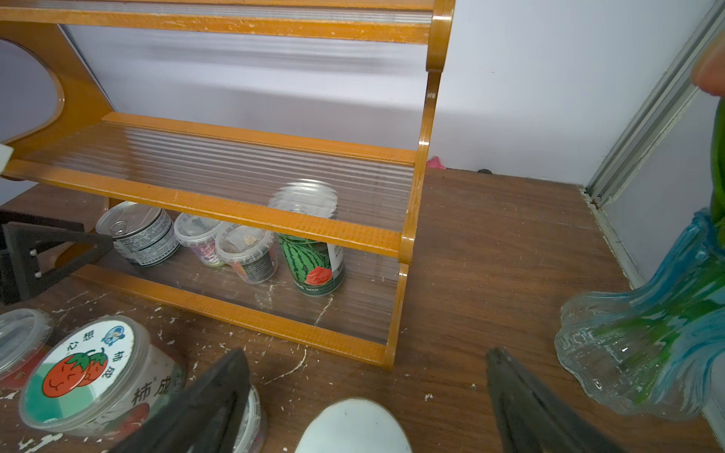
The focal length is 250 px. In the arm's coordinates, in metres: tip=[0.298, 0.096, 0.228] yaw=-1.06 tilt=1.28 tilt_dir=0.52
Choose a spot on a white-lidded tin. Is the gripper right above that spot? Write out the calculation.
White-lidded tin: pixel (139, 225)
Going straight down, the gripper lands at: (366, 431)
Gap right in the image ≈ -0.306 m
Gap up in the image ≈ 0.205 m
Image right, in the arm's axes = (cos(yaw), sin(yaw)) = (cos(-1.06), sin(-1.06)) = (0.489, -0.872)
Image up, in the arm's axes = (-sin(yaw), cos(yaw)) = (0.872, 0.489)
Move = gap right · image right + gap up · image up = -0.306 · (0.489, -0.872) + 0.205 · (0.872, 0.489) = (0.029, 0.367) m
Target = tip + move = (0.298, 0.096) + (0.029, 0.367) = (0.327, 0.463) m
Distance to move = √(0.029² + 0.367²) = 0.368 m
Lined up (within 0.02 m)? 0.368 ≥ 0.02, so no
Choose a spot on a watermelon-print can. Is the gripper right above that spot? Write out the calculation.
Watermelon-print can: pixel (313, 258)
Going straight down, the gripper lands at: (366, 431)
Gap right in the image ≈ -0.061 m
Gap up in the image ≈ 0.145 m
Image right, in the arm's axes = (cos(yaw), sin(yaw)) = (cos(-1.06), sin(-1.06)) = (0.489, -0.872)
Image up, in the arm's axes = (-sin(yaw), cos(yaw)) = (0.872, 0.489)
Move = gap right · image right + gap up · image up = -0.061 · (0.489, -0.872) + 0.145 · (0.872, 0.489) = (0.097, 0.124) m
Target = tip + move = (0.298, 0.096) + (0.097, 0.124) = (0.395, 0.220) m
Distance to move = √(0.097² + 0.124²) = 0.157 m
Lined up (within 0.02 m)? 0.157 ≥ 0.02, so no
